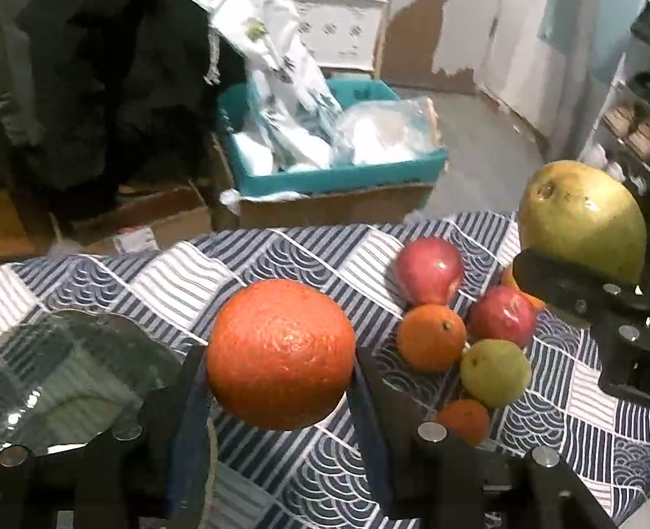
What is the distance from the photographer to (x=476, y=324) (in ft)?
1.216

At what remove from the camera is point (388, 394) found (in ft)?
0.303

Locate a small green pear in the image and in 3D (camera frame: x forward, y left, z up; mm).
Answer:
(495, 374), at (306, -147, -93)

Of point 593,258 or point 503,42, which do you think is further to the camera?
point 503,42

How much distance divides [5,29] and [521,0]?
191.7cm

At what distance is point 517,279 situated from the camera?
0.149 m

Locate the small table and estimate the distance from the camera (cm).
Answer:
(279,528), 22.8 cm

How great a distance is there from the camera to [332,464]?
27.7 cm

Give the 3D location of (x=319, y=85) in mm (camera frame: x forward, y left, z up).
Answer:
(664, 4, 323)

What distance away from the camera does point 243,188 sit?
0.532m

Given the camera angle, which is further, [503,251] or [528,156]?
[528,156]

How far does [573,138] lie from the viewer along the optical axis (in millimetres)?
1304

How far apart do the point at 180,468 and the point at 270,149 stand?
0.586m

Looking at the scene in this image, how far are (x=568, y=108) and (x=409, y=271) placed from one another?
1.418 meters

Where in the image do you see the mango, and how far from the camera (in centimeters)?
(580, 222), 13.0 centimeters

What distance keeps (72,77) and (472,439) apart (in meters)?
0.608

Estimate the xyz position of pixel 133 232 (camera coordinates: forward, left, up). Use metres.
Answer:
(0.673, 0.356, 0.059)

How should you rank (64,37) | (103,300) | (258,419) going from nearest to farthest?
(258,419) < (103,300) < (64,37)

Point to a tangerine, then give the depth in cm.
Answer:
(465, 421), 28.7 cm

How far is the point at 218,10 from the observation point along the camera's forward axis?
423mm

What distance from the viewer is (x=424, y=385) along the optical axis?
0.348m

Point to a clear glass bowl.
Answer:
(48, 399)
